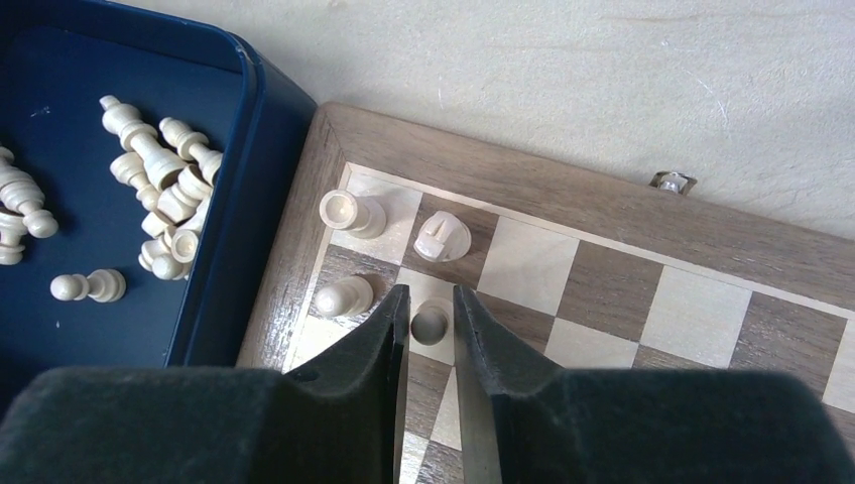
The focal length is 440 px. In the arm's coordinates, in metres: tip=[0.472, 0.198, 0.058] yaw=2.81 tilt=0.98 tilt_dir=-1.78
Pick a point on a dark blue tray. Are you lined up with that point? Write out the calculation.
Dark blue tray: pixel (84, 49)
Where the gripper would land if lowered straight down: (440, 292)
Gap right in the picture ≈ -0.186 m
Gap up in the picture ≈ 0.123 m
Picture right, in the arm's axes = (cos(yaw), sin(yaw)) = (cos(2.81), sin(2.81)) = (-0.946, 0.326)
Picture up, in the arm's axes = (-sin(yaw), cos(yaw)) = (-0.326, -0.946)
Move = gap right × picture right + gap up × picture up = -0.186 × (-0.946, 0.326) + 0.123 × (-0.326, -0.946) = (0.136, -0.177) m
New position = tip + move = (0.472, 0.198) + (0.136, -0.177) = (0.608, 0.021) m
Distance to move = √(0.136² + (-0.177)²) = 0.223 m
Lined up (within 0.02 m)? 0.223 ≥ 0.02, so no
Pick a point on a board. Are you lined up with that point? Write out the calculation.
Board: pixel (633, 276)
Where the gripper would land if lowered straight down: (440, 292)
Gap right in the picture ≈ 0.071 m
Gap up in the picture ≈ 0.005 m
Picture right, in the arm's axes = (cos(yaw), sin(yaw)) = (cos(2.81), sin(2.81)) = (-0.946, 0.326)
Picture up, in the arm's axes = (-sin(yaw), cos(yaw)) = (-0.326, -0.946)
Move = gap right × picture right + gap up × picture up = 0.071 × (-0.946, 0.326) + 0.005 × (-0.326, -0.946) = (-0.069, 0.018) m
New position = tip + move = (0.472, 0.198) + (-0.069, 0.018) = (0.403, 0.216) m
Distance to move = √((-0.069)² + 0.018²) = 0.071 m
Lined up (within 0.02 m)? 0.071 ≥ 0.02, so no
